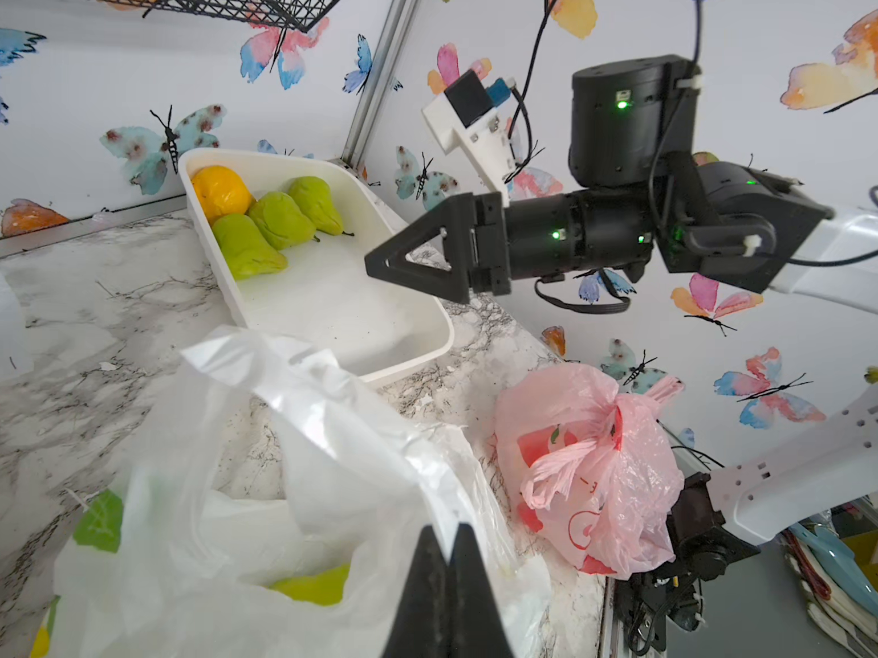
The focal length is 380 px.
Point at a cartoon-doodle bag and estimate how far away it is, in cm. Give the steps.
Pixel: (593, 478)
Endpoints: (502, 472), (678, 470)
Span in the image = sqrt((678 - 502)^2 + (472 - 470)^2) = 176 px
Actual span: about 19.5 cm
Distance from the camera = focal length * actual span / span in the image = 380 * 19.5 / 176 = 42.1 cm
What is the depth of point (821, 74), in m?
0.474
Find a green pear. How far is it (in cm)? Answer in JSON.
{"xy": [251, 257], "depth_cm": 44.4}
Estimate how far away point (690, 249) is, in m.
0.220
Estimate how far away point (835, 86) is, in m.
0.473
